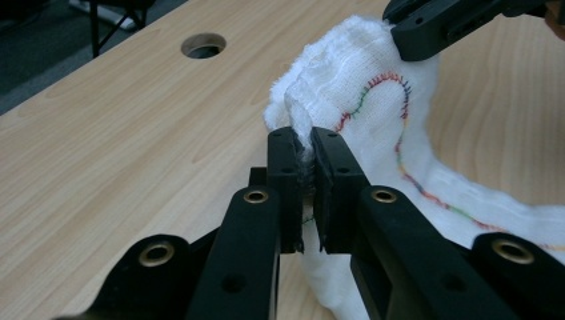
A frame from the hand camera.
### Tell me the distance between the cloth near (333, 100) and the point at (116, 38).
163.0 cm

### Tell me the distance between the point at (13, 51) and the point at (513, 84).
200.0 cm

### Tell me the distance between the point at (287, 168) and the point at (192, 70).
24.7 cm

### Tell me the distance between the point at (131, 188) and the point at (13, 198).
8.4 cm

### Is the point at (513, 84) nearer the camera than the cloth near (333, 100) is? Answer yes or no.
No.

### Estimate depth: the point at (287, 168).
Roughly 8.3 cm from the viewpoint.

